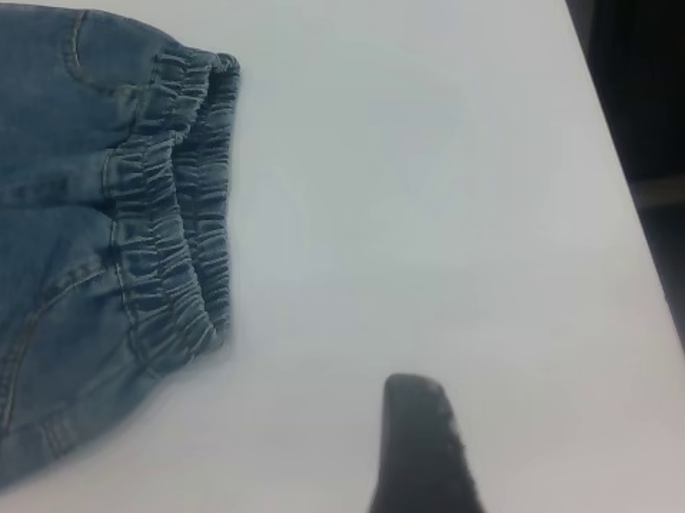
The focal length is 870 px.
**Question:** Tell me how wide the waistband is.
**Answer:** Maybe 6.5 centimetres.

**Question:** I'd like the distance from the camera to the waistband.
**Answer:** It's about 49.1 centimetres away.

